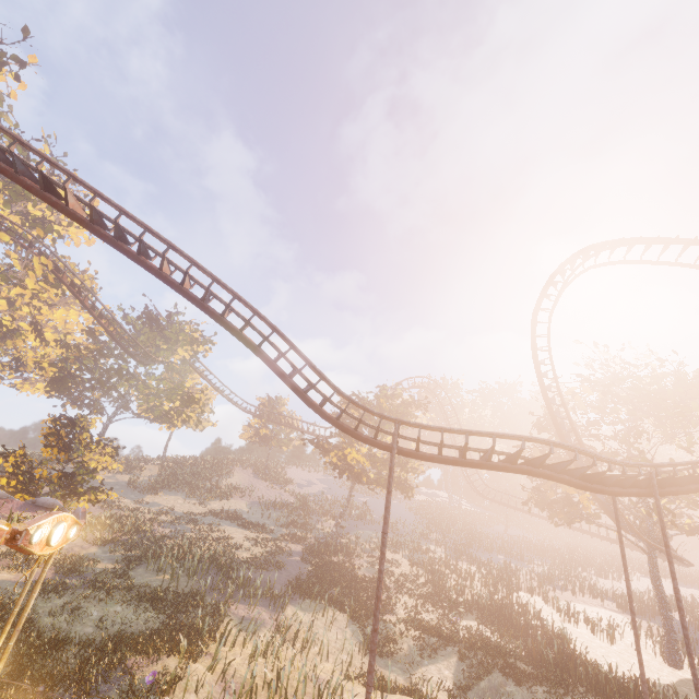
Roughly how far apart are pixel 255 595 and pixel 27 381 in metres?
39.6

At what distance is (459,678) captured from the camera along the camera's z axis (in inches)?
635

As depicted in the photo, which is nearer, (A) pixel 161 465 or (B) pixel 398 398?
(B) pixel 398 398

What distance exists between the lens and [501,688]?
15039 millimetres

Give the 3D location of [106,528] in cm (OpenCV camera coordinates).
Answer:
(-1688, 1241, 2428)

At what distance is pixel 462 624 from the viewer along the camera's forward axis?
2217 centimetres

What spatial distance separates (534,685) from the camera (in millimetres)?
14617

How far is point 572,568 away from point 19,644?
5062 cm

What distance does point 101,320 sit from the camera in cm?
3150

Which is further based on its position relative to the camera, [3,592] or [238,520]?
[238,520]

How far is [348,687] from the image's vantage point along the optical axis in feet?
42.3

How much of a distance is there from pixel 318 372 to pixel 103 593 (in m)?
14.0

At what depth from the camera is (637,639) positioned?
13234 mm

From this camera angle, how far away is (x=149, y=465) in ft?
156

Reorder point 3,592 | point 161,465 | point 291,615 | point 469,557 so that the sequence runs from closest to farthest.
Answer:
point 3,592, point 291,615, point 469,557, point 161,465

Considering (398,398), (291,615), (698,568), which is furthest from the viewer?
(698,568)

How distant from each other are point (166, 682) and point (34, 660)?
4.31 metres

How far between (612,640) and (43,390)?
2389 inches

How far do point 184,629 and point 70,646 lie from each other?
4068 mm

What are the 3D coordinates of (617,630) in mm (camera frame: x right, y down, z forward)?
(19084, 20017, 24875)

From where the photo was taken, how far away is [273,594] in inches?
781

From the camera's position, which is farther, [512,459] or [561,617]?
[561,617]

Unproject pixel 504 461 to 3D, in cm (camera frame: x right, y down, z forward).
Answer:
(619, 448, 1400)
